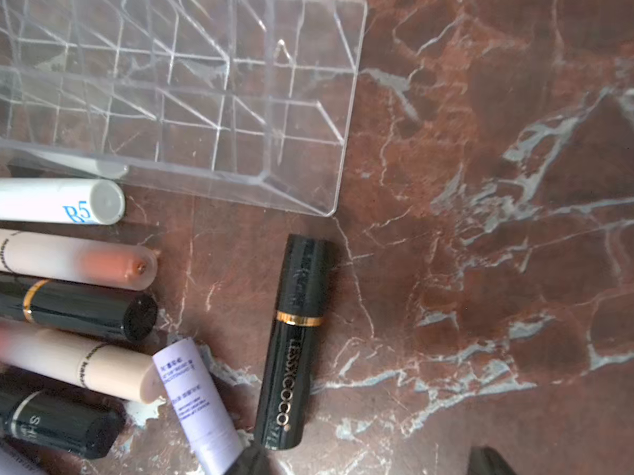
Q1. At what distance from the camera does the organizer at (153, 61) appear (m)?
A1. I'd estimate 0.166m.

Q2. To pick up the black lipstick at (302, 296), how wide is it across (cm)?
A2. About 1.8cm across.

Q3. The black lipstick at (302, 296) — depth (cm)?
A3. Its depth is about 14.1cm.

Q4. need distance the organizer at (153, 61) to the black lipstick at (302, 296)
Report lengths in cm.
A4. Around 12.5cm.

